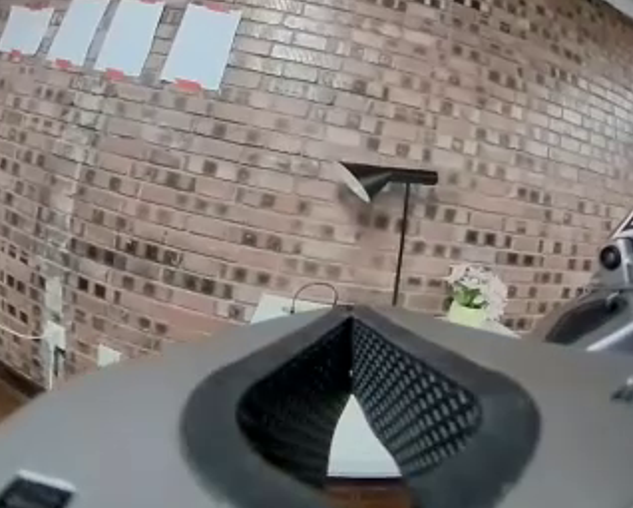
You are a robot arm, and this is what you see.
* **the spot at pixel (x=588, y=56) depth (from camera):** 82.4 cm
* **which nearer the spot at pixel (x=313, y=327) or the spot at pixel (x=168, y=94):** the spot at pixel (x=313, y=327)
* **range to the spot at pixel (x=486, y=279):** 86.2 cm
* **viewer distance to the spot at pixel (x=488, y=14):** 78.8 cm
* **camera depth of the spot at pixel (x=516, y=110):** 87.0 cm
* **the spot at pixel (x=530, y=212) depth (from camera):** 94.7 cm
